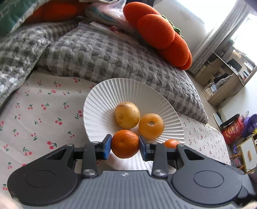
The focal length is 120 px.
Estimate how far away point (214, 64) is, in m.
1.69
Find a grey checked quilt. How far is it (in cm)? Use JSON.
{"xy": [112, 56], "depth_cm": 26.8}
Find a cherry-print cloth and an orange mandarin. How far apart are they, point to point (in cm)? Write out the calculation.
Cherry-print cloth: pixel (40, 115), depth ≈ 17.6 cm
Orange mandarin: pixel (125, 144), depth ≈ 13.0 cm
Gap across the image ≈ 15.4 cm
Depth gap = 17.6 − 13.0 = 4.6 cm
Straight-line distance = √(gap across the image² + depth gap²) = √(15.4² + 4.6²) = 16.1 cm
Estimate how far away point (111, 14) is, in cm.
35.7
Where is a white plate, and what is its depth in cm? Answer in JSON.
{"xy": [103, 103], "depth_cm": 21.8}
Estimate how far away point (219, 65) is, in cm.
166.3
